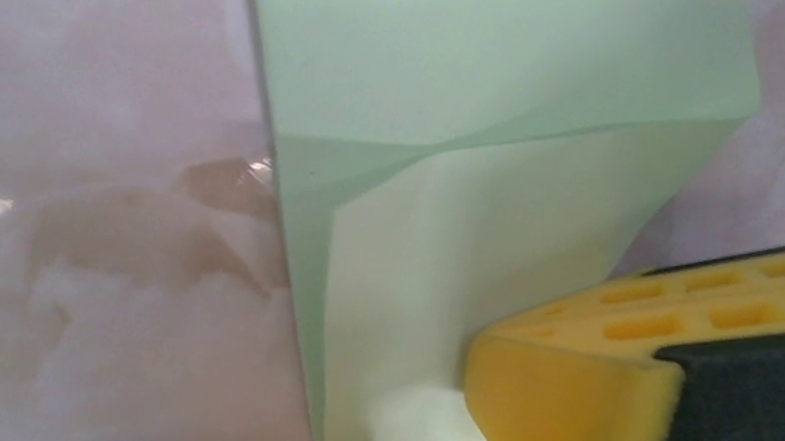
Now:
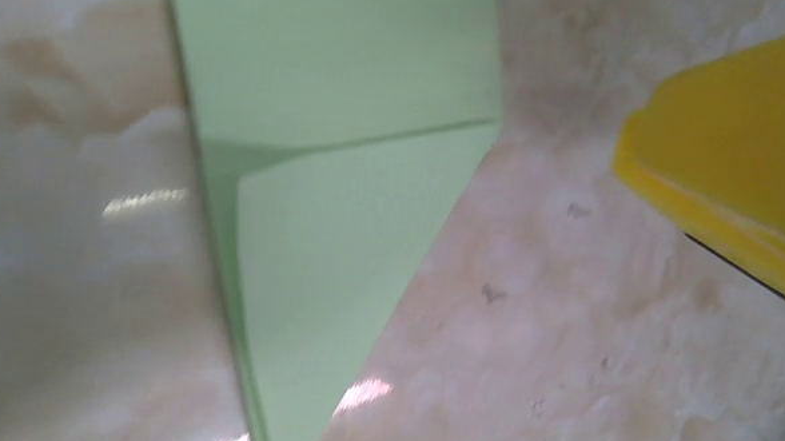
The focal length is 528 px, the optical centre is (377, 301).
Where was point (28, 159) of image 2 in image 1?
[200, 325]
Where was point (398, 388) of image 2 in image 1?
out of view
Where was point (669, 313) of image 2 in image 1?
out of view
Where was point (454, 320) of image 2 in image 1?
out of view
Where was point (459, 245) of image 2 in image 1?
hidden
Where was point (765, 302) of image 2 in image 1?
out of view
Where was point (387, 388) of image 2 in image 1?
out of view
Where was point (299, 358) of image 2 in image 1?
out of view
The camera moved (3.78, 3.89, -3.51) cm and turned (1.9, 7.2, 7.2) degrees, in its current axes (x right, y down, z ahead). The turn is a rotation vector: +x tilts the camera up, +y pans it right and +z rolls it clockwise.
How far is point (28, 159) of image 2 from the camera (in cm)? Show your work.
Same point in image 1: (200, 325)
Lens distortion: small
Without the rotation = (200, 325) rotated by (-1.9, -7.2, -7.2) degrees = (128, 372)
Parallax in y = 372 − 159 = 213 px
Pixels from centre = 372 − 301 = 71 px
Depth = (focal length × move down − pixels from centre × move ahead) / parallax = (528 × 3.89 − 71 × (-3.51)) / 213 = (2053.92 − (-249.21)) / 213 = 2303.13 / 213 = 10.8 cm
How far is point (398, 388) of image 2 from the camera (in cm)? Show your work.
Same point in image 1: out of view, so can't triangulate
Depth by eye ≈ 16.9 cm
